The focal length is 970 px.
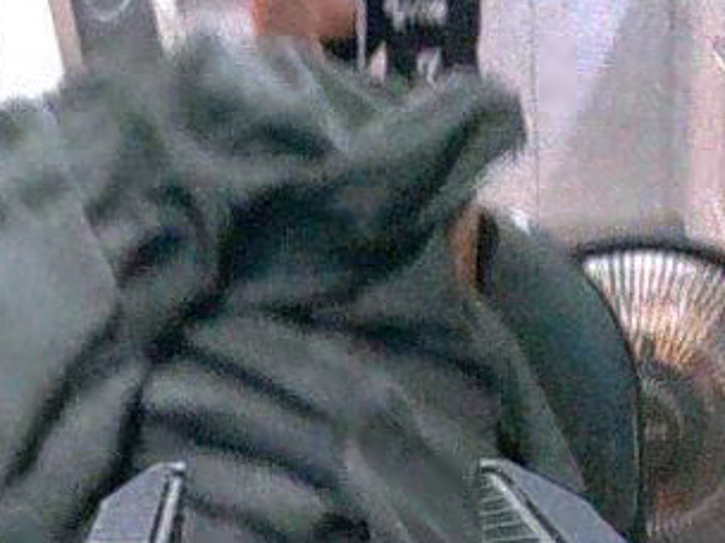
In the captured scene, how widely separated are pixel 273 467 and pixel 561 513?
19.6cm

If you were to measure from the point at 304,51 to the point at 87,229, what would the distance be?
4.85 inches

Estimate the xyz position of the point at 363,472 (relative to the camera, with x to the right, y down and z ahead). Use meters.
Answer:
(0.000, 0.059, 0.278)

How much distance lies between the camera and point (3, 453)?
255mm

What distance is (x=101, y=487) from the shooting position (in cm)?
26.2

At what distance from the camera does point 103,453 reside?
0.267 m

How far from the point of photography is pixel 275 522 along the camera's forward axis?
10.21 inches

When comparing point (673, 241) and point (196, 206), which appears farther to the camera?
point (673, 241)

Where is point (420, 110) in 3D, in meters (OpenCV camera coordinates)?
(0.022, -0.064, 0.400)

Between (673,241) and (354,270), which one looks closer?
(354,270)

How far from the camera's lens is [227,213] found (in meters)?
0.342

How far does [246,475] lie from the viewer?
0.275 metres

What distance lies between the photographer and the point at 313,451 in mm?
285

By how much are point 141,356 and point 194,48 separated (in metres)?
0.142

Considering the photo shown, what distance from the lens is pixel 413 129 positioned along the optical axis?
388mm

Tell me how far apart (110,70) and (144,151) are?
7.0 cm

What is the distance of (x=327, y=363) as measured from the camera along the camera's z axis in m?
0.323

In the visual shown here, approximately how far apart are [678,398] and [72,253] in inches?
25.31

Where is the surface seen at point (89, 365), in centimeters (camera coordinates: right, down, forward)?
(-8.5, 2.9, 29.0)

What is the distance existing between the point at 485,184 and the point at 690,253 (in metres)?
0.473
